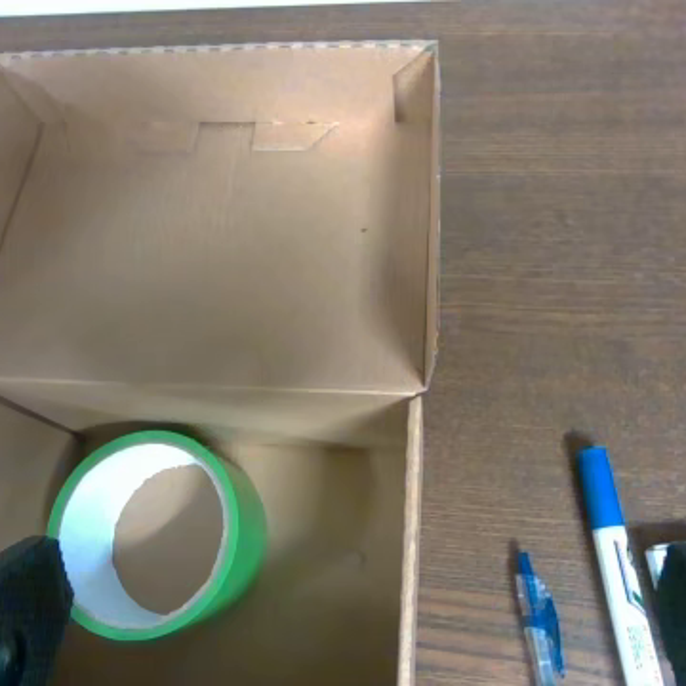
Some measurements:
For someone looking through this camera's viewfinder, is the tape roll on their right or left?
left
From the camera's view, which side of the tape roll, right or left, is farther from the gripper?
left
